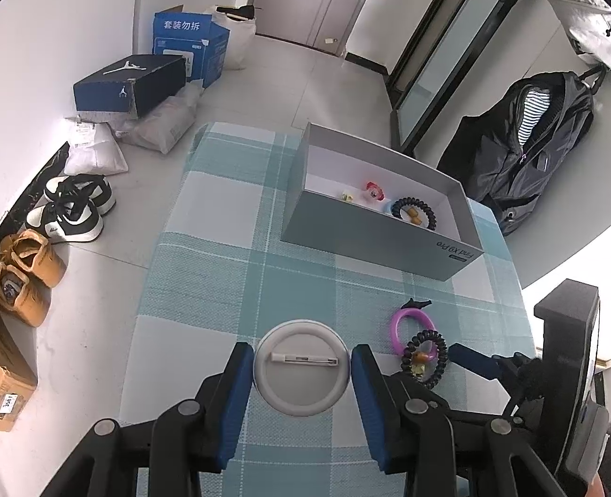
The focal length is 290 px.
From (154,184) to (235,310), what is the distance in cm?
72.7

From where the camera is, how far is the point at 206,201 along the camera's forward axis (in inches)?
9.69

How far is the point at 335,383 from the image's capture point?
0.11m

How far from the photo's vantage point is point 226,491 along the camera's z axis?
12.9 cm

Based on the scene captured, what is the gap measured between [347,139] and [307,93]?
1.33 m

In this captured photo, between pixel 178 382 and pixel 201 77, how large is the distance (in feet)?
4.26

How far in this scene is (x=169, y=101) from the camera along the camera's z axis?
81.4 cm

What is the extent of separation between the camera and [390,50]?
6.195 ft

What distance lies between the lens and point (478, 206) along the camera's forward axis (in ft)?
1.32

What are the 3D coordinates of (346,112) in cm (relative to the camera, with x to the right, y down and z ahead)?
(21.0, -70.7, 138.1)

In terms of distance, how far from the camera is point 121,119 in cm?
70.1

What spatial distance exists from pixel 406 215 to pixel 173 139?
79.7 centimetres

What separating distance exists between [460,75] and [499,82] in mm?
153

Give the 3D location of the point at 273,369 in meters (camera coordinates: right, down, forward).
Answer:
(-0.013, 0.049, 0.110)

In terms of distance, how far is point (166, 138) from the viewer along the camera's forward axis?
780 mm

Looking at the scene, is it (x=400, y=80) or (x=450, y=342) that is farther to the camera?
(x=400, y=80)

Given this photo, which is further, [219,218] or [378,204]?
[378,204]

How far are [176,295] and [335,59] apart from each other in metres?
2.34

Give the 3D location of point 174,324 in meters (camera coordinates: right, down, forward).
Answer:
(-0.090, 0.051, 0.181)

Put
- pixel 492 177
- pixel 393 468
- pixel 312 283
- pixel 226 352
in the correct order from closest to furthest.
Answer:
pixel 393 468 < pixel 226 352 < pixel 312 283 < pixel 492 177

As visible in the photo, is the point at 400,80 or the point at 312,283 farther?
the point at 400,80

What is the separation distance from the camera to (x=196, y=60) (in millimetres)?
990

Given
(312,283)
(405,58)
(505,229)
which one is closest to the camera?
(312,283)
